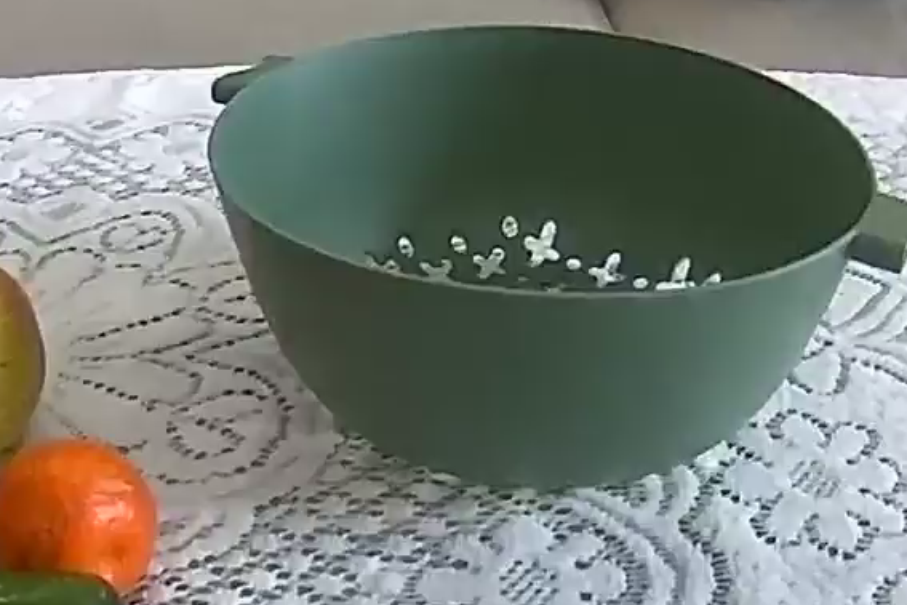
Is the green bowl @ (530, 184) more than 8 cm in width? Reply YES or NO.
YES
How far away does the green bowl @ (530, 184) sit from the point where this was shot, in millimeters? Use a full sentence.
The green bowl @ (530, 184) is at a depth of 436 mm.
